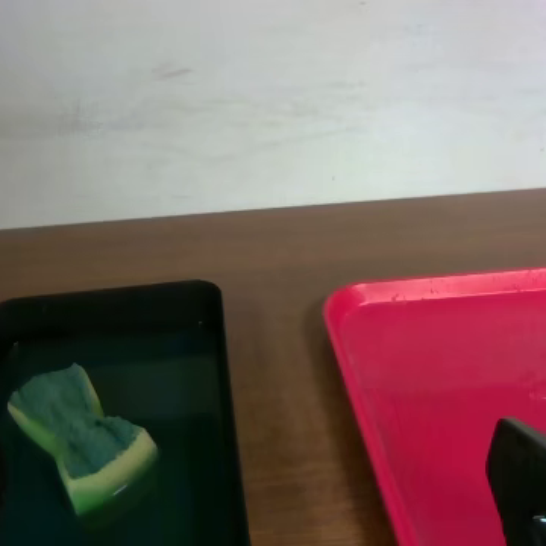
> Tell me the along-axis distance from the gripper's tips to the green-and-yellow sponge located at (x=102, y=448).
5.5 in
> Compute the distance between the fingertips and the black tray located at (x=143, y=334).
13.0 in
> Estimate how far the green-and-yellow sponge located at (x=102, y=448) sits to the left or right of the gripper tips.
left by 3.4 in
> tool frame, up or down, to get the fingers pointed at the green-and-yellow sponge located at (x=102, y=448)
down
